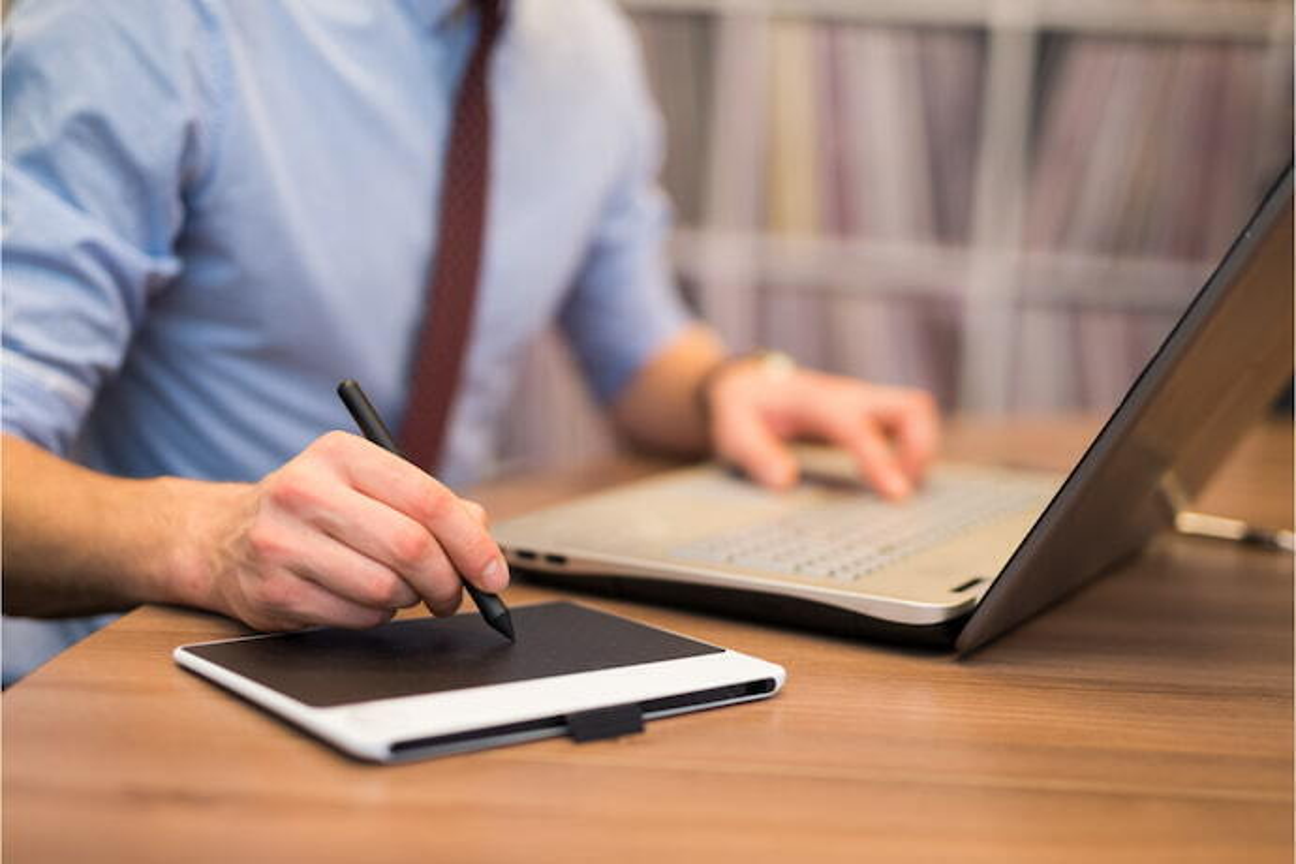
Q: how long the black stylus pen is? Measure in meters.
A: It's 0.142 m long.
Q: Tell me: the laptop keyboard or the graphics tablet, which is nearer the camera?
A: The graphics tablet is in front.
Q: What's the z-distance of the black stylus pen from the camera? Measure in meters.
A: I'd say 0.918 m.
